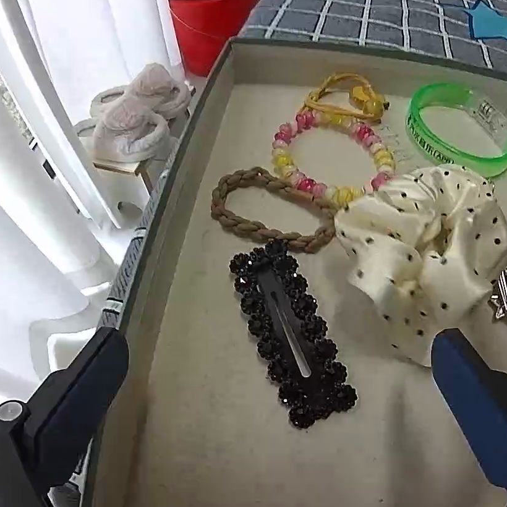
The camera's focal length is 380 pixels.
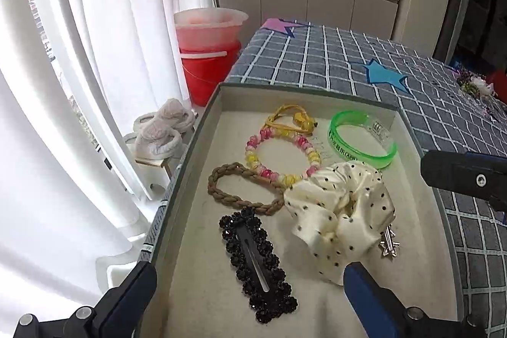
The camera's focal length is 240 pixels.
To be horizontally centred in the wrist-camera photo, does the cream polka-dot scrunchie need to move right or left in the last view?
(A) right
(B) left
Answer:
B
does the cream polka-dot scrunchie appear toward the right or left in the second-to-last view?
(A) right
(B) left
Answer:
A
